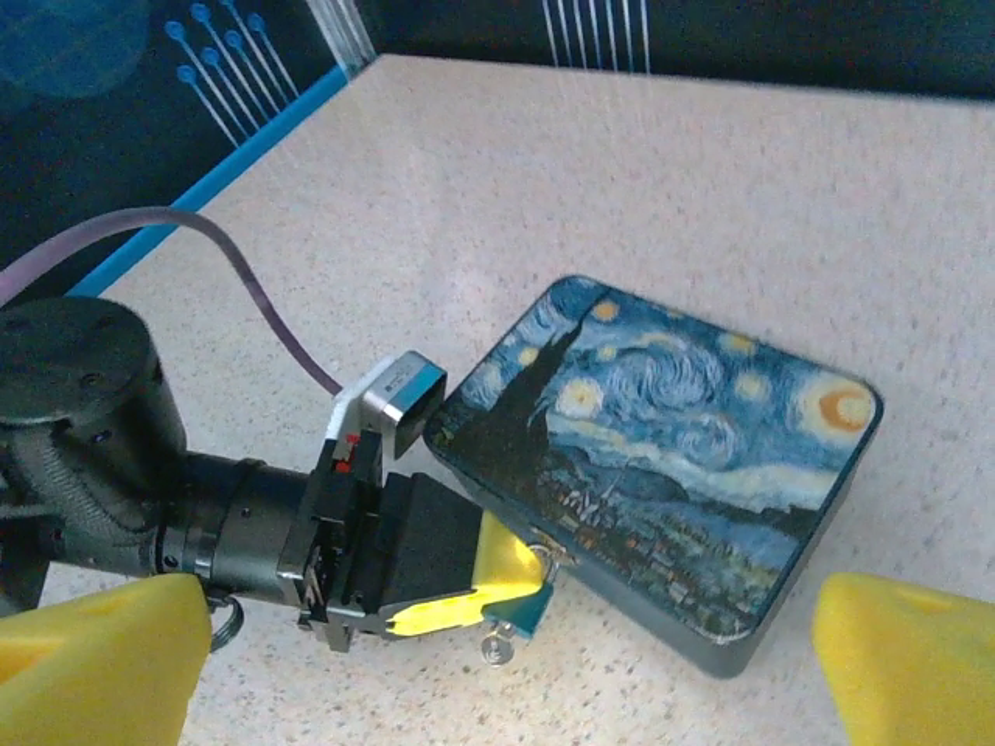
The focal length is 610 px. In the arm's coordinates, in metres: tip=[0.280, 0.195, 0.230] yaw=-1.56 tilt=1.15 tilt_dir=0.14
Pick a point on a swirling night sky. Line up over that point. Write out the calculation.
Swirling night sky: pixel (683, 449)
Going straight down, the gripper lands: below the image
Offset right in the image ≈ 0.038 m
Offset up in the image ≈ 0.109 m
Image right, in the arm's axes = (cos(yaw), sin(yaw)) = (cos(-1.56), sin(-1.56)) = (0.011, -1.000)
Image up, in the arm's axes = (-sin(yaw), cos(yaw)) = (1.000, 0.011)
Move = offset right × image right + offset up × image up = 0.038 × (0.011, -1.000) + 0.109 × (1.000, 0.011) = (0.109, -0.037) m
New position = tip + move = (0.280, 0.195) + (0.109, -0.037) = (0.389, 0.158) m
Distance to move = √(0.109² + (-0.037)²) = 0.115 m
Lined up to begin with (within 0.02 m)? 0.115 ≥ 0.02, so no
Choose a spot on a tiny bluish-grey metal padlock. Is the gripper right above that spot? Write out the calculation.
Tiny bluish-grey metal padlock: pixel (524, 611)
Going straight down, the gripper lands: below the image
Offset right in the image ≈ -0.038 m
Offset up in the image ≈ 0.052 m
Image right, in the arm's axes = (cos(yaw), sin(yaw)) = (cos(-1.56), sin(-1.56)) = (0.011, -1.000)
Image up, in the arm's axes = (-sin(yaw), cos(yaw)) = (1.000, 0.011)
Move = offset right × image right + offset up × image up = -0.038 × (0.011, -1.000) + 0.052 × (1.000, 0.011) = (0.052, 0.039) m
New position = tip + move = (0.280, 0.195) + (0.052, 0.039) = (0.332, 0.234) m
Distance to move = √(0.052² + 0.039²) = 0.065 m
Lined up (within 0.02 m)? 0.065 ≥ 0.02, so no
